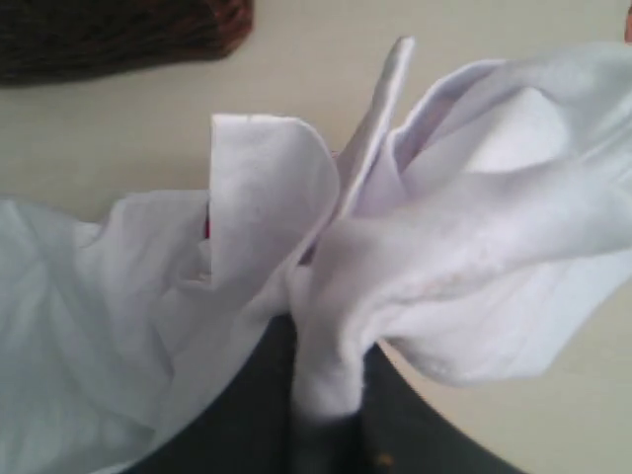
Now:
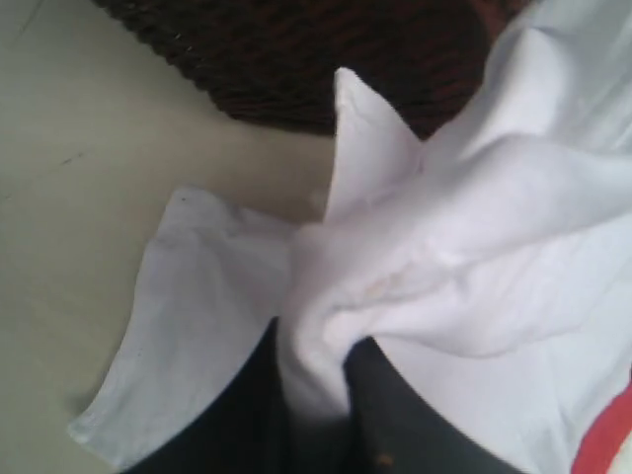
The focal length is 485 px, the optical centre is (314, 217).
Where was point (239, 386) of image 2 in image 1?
on the gripper
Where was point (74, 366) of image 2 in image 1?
out of view
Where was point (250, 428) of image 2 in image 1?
on the gripper
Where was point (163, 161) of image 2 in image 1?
out of view
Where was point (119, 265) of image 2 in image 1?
out of view
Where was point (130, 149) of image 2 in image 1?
out of view
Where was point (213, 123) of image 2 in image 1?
out of view
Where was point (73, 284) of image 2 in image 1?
out of view
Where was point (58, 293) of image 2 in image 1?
out of view
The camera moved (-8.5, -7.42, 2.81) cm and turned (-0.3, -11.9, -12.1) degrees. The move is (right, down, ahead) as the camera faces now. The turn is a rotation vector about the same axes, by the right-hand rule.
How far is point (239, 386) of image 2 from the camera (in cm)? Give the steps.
Same point in image 1: it moves with the camera, so can't triangulate
Depth ~ 8.4 cm
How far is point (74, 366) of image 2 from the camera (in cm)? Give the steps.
Same point in image 1: out of view, so can't triangulate
Depth ~ 41.1 cm
